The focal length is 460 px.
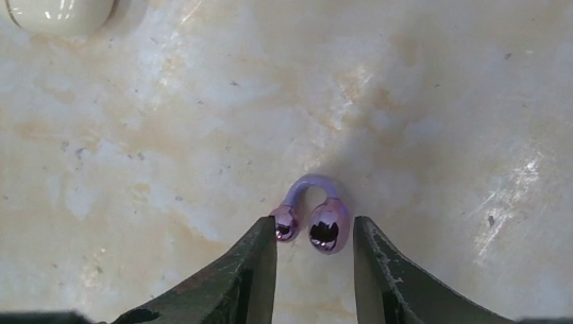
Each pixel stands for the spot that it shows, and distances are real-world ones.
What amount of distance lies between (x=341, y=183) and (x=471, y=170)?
0.147 ft

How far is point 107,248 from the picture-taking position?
0.199m

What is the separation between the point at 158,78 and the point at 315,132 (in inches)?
2.47

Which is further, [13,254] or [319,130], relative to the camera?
[13,254]

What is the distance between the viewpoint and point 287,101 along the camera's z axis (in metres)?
0.163

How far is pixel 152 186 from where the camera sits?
187 mm

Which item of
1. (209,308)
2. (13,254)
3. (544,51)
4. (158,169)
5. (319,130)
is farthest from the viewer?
(13,254)

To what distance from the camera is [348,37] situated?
0.502ft

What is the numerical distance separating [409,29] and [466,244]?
76mm

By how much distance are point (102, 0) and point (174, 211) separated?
8.1 cm

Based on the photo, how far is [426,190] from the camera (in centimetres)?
15.5

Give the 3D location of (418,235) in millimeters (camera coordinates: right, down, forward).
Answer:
(47, 26, 159)

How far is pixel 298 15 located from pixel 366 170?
0.058 meters

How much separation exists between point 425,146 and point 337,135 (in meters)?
0.031

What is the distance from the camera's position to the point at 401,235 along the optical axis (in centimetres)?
16.1

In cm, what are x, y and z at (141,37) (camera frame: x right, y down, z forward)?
(-5.3, -4.6, 17.5)

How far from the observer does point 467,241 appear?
0.506 ft

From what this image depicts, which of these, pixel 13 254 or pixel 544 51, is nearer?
pixel 544 51

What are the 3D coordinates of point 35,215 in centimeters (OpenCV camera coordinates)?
(-10.7, 2.3, 20.7)

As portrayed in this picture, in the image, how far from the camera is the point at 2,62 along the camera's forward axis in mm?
196

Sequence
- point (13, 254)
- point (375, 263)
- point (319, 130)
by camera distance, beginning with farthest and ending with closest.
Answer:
point (13, 254) → point (319, 130) → point (375, 263)

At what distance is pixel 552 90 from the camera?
0.450 ft

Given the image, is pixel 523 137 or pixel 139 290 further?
pixel 139 290
